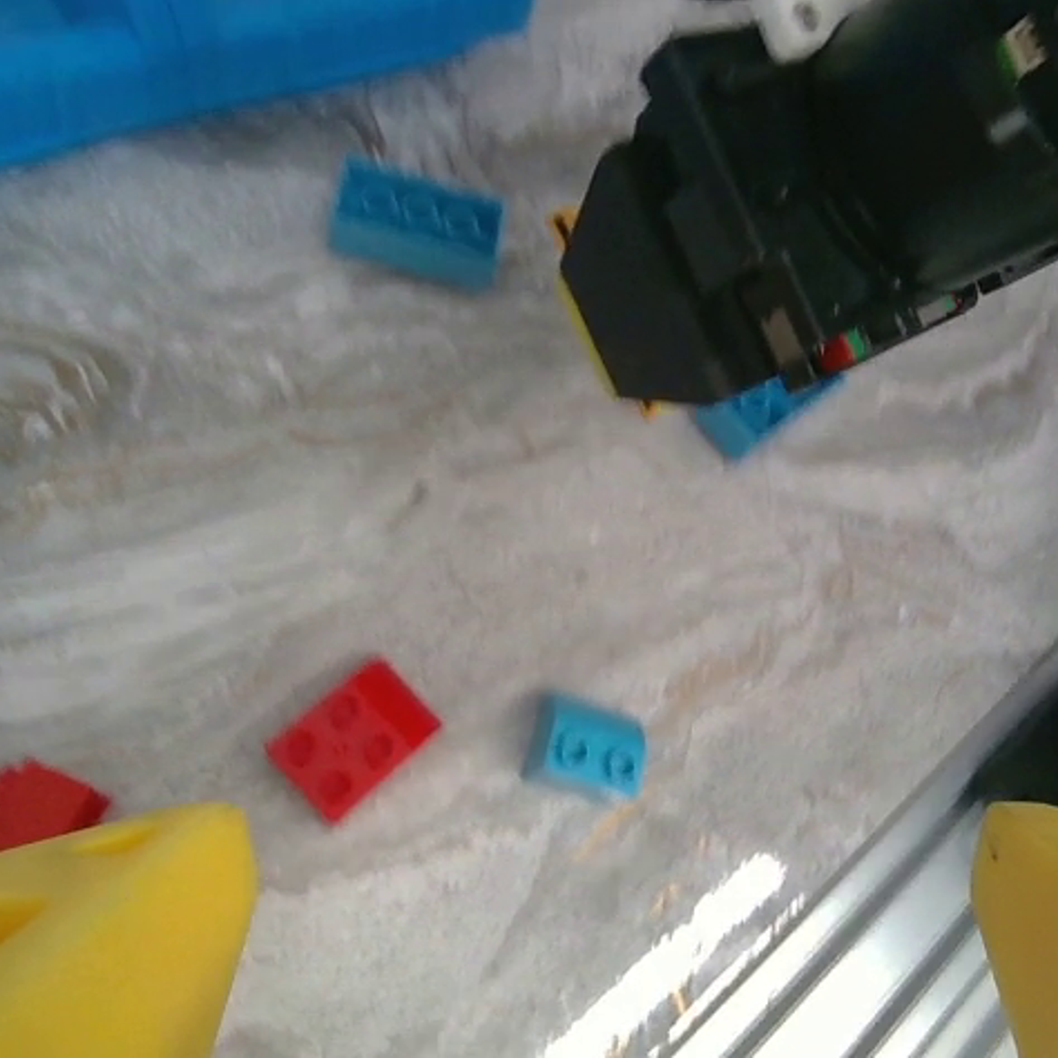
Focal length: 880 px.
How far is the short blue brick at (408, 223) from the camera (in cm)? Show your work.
Real span ~ 6.2 cm
Edge pixels: (338, 203), (499, 250)
Apparent span = sqrt((499 - 338)**2 + (250 - 203)**2) = 168 px
Depth = focal length * real span / apparent span = 880 * 6.2 / 168 = 32.5 cm
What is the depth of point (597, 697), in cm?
31.1
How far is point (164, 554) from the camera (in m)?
0.282
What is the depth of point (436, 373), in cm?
33.8
